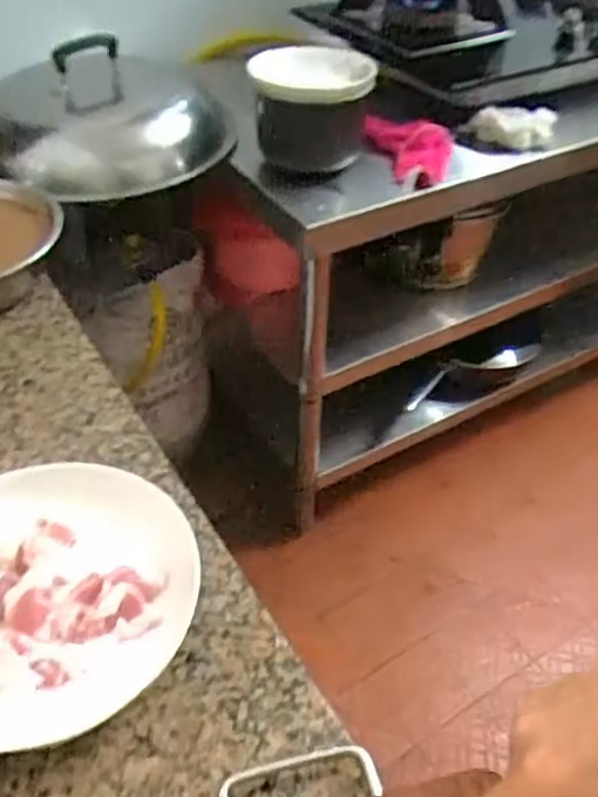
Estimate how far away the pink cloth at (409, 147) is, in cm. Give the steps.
Opposite edges: (364, 141), (454, 141)
Physical span: about 13.4 cm
Span in the image = 454 - 364 = 90 px
Focal length: about 720 px
Distance from the camera = focal length * physical span / span in the image = 720 * 13.4 / 90 = 107.2 cm
